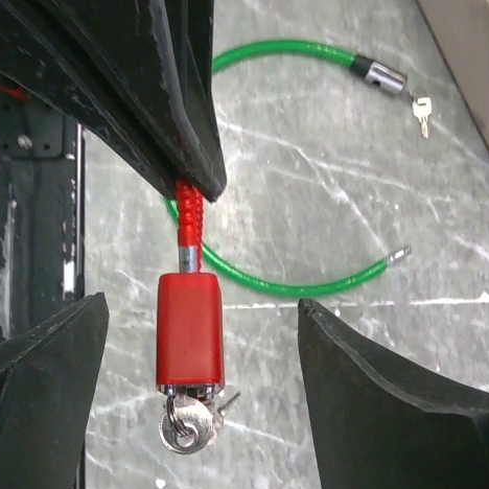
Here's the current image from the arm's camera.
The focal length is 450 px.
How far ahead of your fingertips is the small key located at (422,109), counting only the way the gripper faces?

Approx. 34.4 centimeters

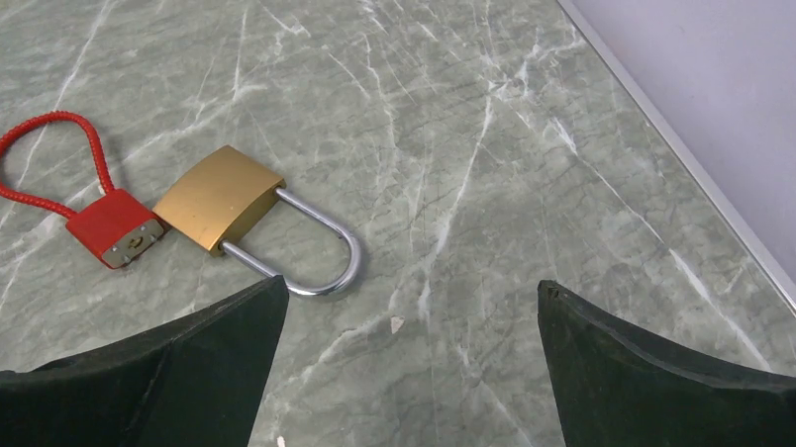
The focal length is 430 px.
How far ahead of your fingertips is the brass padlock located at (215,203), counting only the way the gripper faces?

Approx. 7.9 centimeters

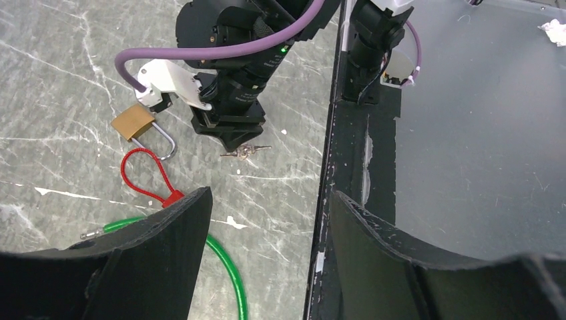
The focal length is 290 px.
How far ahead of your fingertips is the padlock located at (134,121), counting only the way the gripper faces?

Approx. 26.7 centimeters

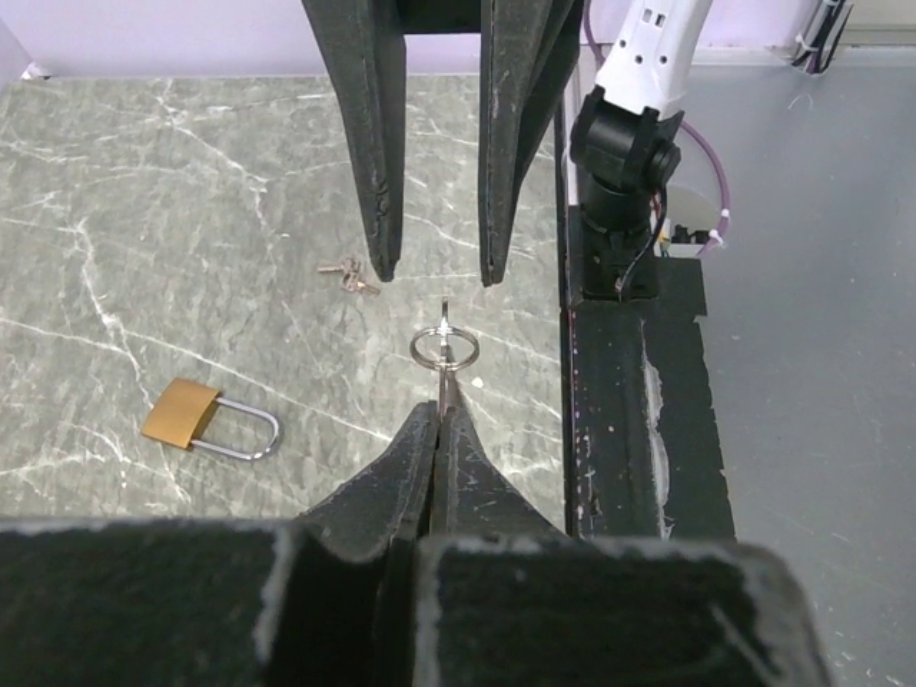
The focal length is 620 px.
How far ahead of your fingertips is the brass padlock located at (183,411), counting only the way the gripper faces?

Approx. 20.5 centimeters

